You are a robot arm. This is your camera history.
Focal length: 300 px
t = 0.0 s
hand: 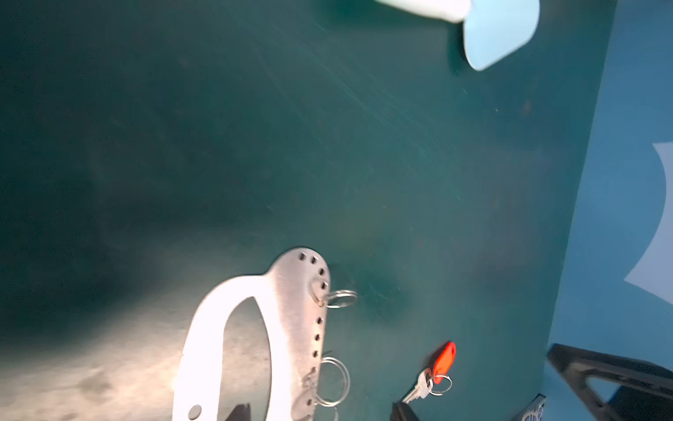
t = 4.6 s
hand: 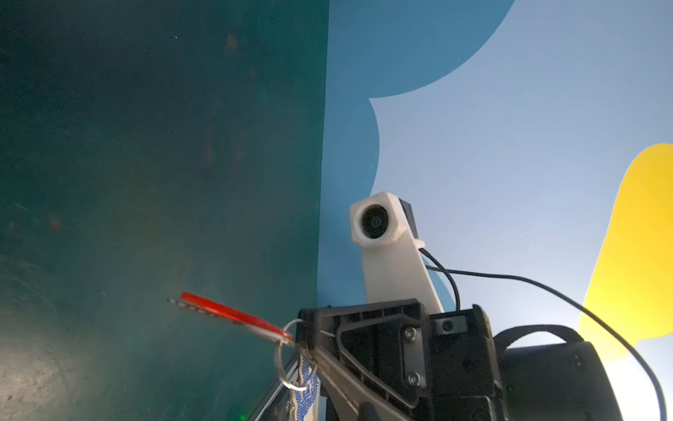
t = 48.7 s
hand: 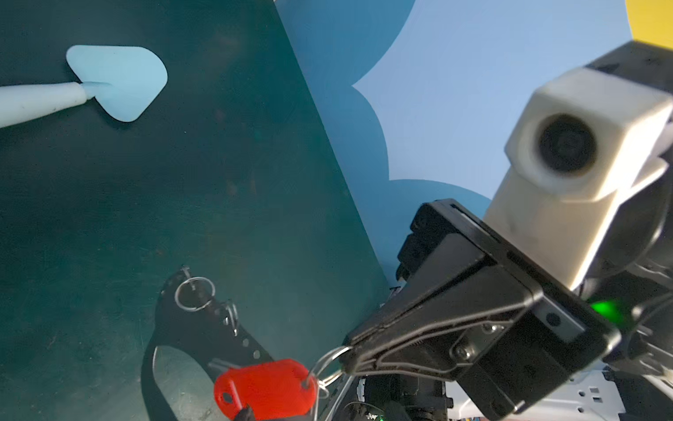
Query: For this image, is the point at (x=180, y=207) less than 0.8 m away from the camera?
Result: yes
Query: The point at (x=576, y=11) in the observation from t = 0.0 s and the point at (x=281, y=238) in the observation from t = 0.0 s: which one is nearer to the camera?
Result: The point at (x=281, y=238) in the observation from t = 0.0 s.
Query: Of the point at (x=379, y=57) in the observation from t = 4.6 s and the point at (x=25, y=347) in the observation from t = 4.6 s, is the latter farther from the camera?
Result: no
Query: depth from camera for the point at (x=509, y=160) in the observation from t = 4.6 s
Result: It's about 0.560 m away.
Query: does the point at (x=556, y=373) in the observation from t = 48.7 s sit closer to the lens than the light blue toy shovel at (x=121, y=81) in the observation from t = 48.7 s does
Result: yes
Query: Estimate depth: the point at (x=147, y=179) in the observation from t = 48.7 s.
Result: The point at (x=147, y=179) in the observation from t = 48.7 s sits about 0.308 m away.
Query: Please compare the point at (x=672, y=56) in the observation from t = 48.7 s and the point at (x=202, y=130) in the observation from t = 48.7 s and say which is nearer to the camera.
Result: The point at (x=672, y=56) in the observation from t = 48.7 s is closer.
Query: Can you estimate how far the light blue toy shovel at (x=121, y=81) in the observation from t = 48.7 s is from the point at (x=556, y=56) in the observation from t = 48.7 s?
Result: approx 0.646 m
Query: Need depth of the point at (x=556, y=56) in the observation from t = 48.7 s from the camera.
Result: About 0.552 m from the camera.
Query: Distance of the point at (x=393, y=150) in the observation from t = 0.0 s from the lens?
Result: I'd say 0.207 m.
